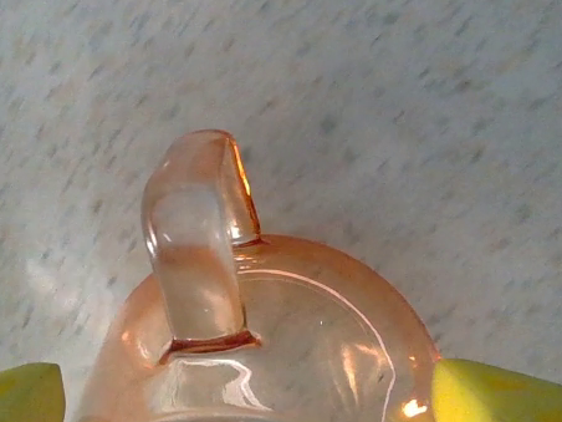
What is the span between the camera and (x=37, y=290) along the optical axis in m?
0.159

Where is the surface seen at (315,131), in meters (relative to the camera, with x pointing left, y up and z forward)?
(-0.010, 0.024, 0.149)

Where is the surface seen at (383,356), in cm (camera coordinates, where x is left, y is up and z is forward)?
(-3.2, -4.5, 15.5)

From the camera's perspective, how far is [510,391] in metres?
0.078

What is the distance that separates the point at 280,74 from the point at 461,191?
0.065 metres

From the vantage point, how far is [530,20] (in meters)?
0.144

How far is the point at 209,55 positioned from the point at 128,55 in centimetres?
2.6

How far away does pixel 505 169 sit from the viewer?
5.88 inches

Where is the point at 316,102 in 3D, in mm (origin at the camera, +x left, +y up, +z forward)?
(-11, 33, 148)

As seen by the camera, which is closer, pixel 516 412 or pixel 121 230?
pixel 516 412

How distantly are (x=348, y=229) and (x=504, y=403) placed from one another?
0.083 m

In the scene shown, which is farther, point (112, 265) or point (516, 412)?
point (112, 265)

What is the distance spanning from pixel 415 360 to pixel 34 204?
0.435 ft

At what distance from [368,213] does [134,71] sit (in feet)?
0.279

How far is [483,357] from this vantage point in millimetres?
157

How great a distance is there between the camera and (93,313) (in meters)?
0.159

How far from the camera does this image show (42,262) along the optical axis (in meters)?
0.158

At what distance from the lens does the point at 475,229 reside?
5.98 inches

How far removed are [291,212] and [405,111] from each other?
4.5 centimetres

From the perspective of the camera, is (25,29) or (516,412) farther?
(25,29)

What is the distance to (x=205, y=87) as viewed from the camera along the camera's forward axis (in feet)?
0.488
